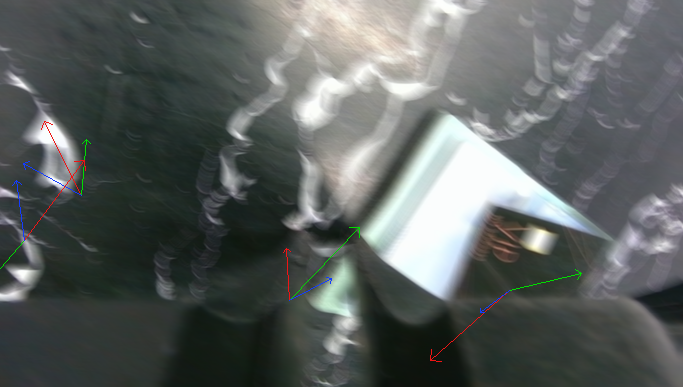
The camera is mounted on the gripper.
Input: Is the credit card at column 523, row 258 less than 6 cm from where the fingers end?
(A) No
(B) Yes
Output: A
